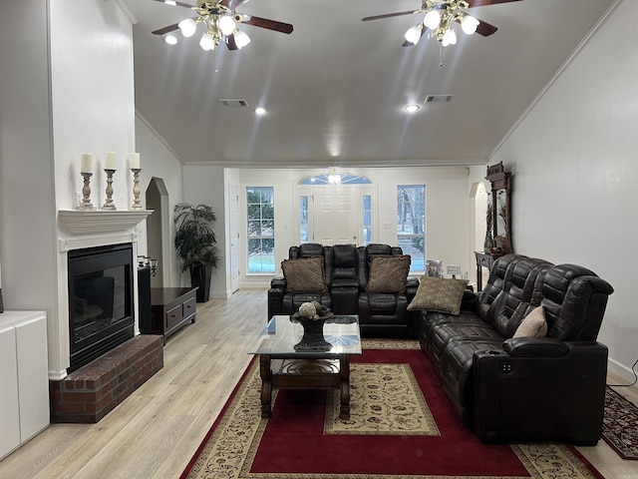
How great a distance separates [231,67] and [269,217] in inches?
182

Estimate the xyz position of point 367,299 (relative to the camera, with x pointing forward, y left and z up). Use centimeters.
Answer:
(512, -56, -70)

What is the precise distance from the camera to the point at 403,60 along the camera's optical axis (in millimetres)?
4652

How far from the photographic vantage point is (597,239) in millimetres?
4059

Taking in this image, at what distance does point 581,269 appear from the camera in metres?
2.82

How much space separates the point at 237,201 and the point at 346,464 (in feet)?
22.7

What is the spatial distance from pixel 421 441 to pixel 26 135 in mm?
3241

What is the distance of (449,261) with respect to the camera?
356 inches

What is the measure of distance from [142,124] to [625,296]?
5.84 metres

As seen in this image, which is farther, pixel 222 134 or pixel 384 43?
pixel 222 134

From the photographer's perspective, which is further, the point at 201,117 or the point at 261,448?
the point at 201,117

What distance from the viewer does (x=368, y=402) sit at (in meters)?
3.26

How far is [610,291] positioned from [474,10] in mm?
2671

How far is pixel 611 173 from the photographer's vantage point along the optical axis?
384 centimetres

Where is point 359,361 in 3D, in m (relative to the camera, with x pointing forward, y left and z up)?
(4.20, -0.39, -1.17)

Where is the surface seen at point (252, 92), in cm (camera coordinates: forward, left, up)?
(530, 80, 177)

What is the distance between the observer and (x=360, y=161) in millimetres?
7418

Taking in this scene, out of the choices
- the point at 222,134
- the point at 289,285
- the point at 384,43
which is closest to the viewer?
the point at 384,43

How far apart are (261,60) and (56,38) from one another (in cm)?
210

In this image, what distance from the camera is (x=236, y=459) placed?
98.5 inches

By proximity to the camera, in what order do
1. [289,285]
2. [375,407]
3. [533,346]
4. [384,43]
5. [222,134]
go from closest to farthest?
1. [533,346]
2. [375,407]
3. [384,43]
4. [289,285]
5. [222,134]

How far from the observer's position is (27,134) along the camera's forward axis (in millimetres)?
2957
